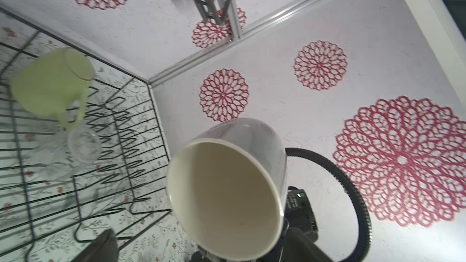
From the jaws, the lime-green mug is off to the left as seen in the photo.
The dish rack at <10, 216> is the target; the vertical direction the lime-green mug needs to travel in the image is down.
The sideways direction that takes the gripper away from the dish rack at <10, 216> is right.
